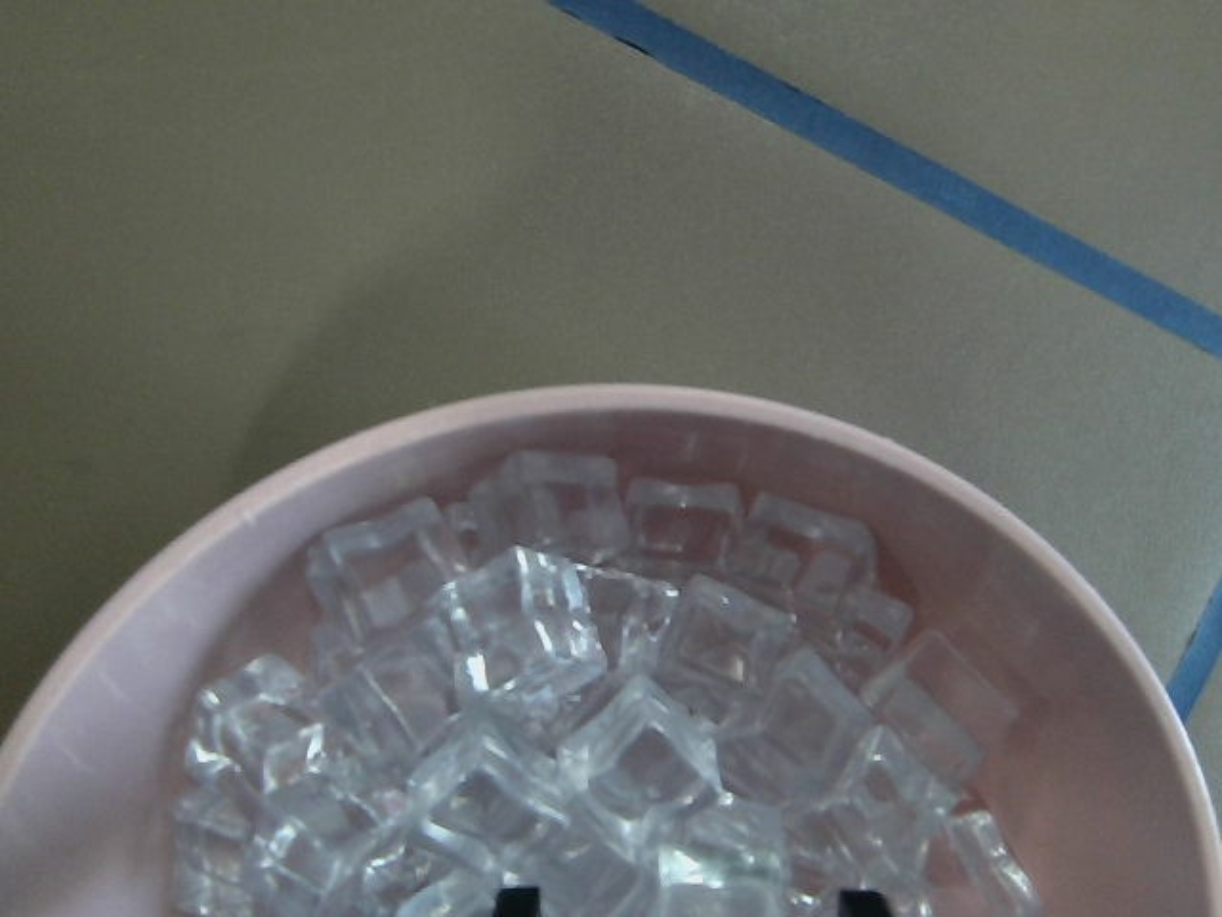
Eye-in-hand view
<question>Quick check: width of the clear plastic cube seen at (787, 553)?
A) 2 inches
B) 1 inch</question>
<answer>B</answer>
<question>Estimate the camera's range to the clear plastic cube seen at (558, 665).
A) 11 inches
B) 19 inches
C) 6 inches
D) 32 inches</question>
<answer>C</answer>
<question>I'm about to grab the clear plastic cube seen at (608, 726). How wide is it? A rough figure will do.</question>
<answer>1 inch</answer>
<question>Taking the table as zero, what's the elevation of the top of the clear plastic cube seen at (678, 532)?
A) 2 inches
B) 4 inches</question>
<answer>A</answer>
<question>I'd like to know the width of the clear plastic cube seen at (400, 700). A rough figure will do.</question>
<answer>1 inch</answer>
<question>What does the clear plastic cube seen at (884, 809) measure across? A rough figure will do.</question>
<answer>1 inch</answer>
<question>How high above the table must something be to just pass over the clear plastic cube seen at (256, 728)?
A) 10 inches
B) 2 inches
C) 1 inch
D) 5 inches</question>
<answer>B</answer>
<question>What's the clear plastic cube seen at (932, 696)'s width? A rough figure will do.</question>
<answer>1 inch</answer>
